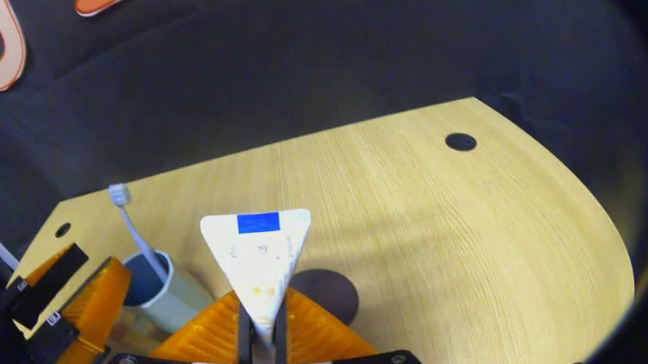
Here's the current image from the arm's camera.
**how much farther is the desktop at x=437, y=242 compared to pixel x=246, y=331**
In this image, the desktop at x=437, y=242 is behind pixel x=246, y=331 by roughly 24.5 centimetres.

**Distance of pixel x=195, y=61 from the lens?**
The range from the camera to pixel x=195, y=61 is 42.6 centimetres.

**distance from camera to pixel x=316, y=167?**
Seen from the camera, pixel x=316, y=167 lies at a depth of 50.5 centimetres.

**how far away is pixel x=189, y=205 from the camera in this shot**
The depth at pixel x=189, y=205 is 48.2 centimetres.

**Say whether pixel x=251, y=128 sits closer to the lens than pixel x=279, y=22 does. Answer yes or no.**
no

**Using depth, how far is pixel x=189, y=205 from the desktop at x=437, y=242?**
From pixel x=189, y=205 to the desktop at x=437, y=242 it is 42.2 centimetres.

